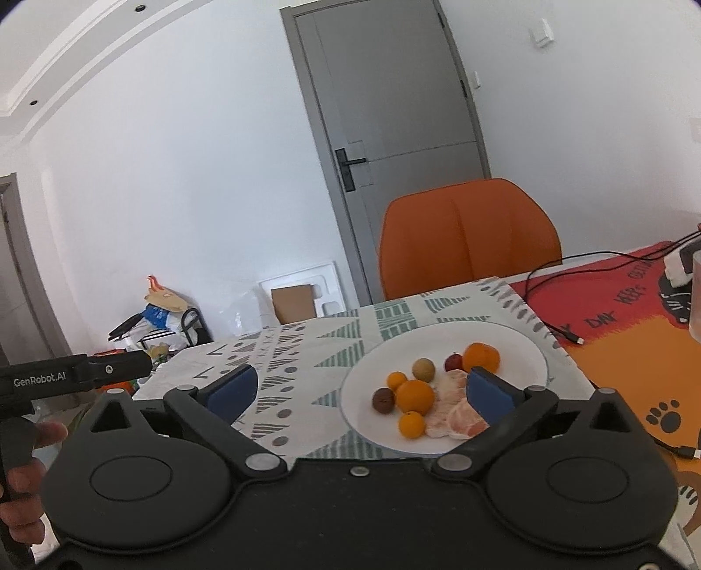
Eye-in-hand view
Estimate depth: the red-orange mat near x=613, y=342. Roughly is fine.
About 30 cm.

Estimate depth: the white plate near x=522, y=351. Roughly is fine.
About 30 cm.

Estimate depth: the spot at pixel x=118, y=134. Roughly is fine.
About 149 cm.

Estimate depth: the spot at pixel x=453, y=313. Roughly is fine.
About 47 cm.

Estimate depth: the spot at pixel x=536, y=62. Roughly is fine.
About 79 cm.

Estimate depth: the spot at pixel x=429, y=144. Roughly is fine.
About 157 cm.

